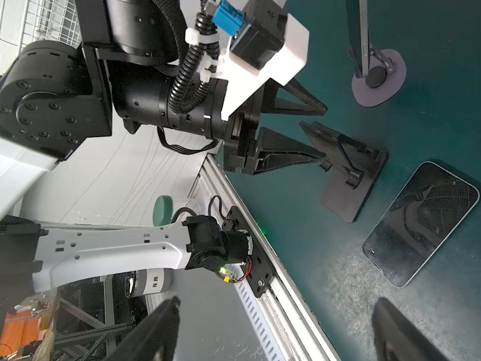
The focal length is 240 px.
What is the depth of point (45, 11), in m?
0.414
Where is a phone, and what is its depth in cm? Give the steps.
Pixel: (437, 198)
Endpoints: (378, 268), (455, 175)
Size in pixels = √((455 − 378)² + (268 − 175)²) = 121 px
Real size ≈ 14.5 cm
Depth = focal length × real size ÷ size in pixels = 240 × 14.5 ÷ 121 = 28.8 cm
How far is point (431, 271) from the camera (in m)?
0.292
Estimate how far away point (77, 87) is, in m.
0.192
